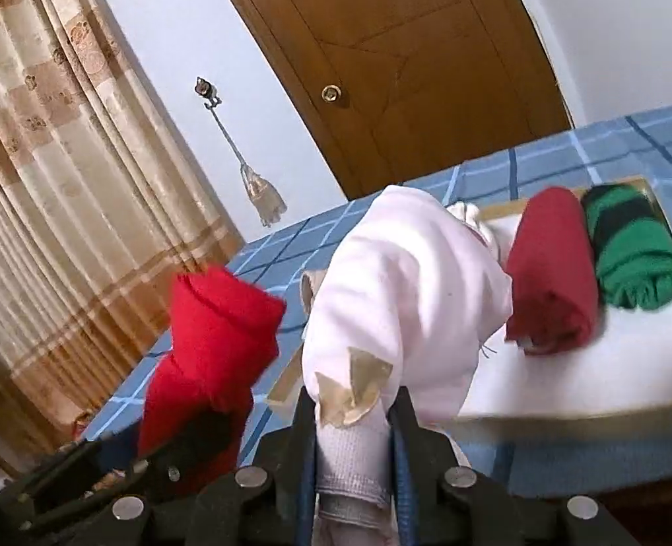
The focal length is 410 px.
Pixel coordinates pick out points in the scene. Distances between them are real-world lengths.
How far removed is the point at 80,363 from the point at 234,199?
1.132m

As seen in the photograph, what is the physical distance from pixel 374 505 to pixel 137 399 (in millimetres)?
512

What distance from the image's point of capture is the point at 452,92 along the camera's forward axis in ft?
4.002

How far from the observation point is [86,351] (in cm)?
162.0

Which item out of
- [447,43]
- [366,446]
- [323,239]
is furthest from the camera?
[447,43]

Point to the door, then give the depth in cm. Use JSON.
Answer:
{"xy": [379, 4], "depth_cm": 110.5}

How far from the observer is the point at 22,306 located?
154.1 cm

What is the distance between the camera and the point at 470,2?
106.8cm

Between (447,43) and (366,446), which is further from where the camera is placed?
(447,43)

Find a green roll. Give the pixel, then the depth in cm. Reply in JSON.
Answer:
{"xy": [636, 262], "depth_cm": 19.5}

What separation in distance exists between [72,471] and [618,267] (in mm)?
334

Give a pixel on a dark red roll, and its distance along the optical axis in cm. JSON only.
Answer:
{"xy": [554, 275], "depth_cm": 20.9}

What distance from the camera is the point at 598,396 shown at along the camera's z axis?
185 mm

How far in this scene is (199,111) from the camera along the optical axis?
1.292 meters

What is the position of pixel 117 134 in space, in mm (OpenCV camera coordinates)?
(-746, -480, 1189)

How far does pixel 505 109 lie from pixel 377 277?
135.9 cm

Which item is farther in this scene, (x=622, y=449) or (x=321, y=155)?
(x=321, y=155)

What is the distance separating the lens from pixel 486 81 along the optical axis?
1.189m

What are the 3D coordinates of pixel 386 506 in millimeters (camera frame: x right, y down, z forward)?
(12, 58, 88)

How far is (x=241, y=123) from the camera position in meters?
1.311

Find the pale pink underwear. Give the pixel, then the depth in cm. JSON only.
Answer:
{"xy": [405, 302], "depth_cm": 12.5}
